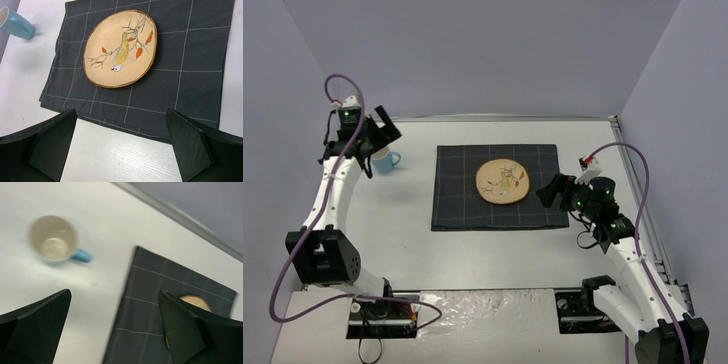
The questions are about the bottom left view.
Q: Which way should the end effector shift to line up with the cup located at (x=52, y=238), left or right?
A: left
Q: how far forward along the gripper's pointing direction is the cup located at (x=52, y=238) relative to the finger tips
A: 15.4 cm
